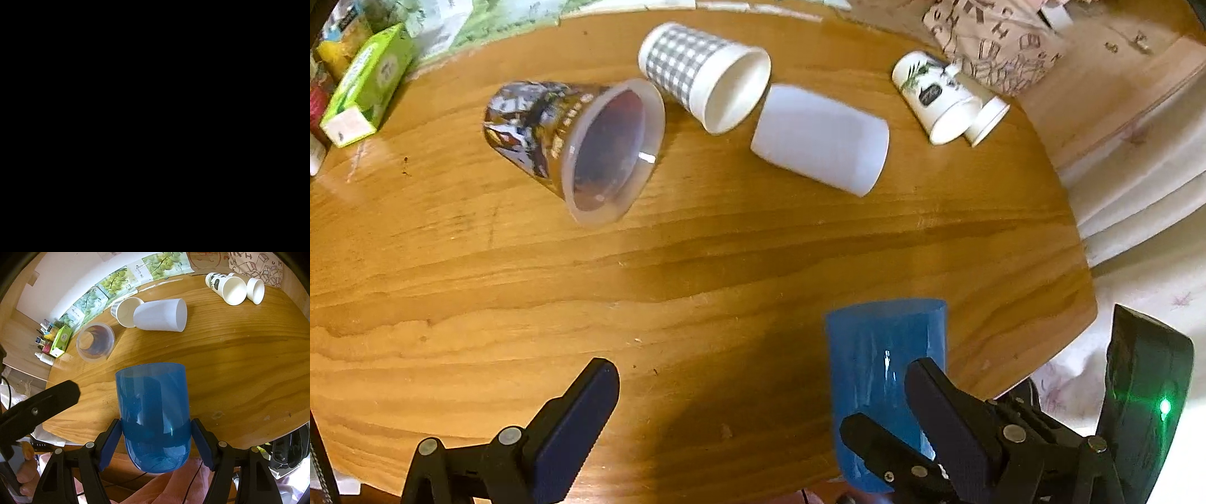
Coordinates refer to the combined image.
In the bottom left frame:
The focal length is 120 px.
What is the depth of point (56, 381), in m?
0.363
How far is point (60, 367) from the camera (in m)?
0.377
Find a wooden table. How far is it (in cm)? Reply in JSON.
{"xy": [242, 361], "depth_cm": 14.6}
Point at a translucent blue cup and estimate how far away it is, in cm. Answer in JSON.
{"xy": [154, 413], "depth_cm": 9.1}
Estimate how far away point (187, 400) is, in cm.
10.7
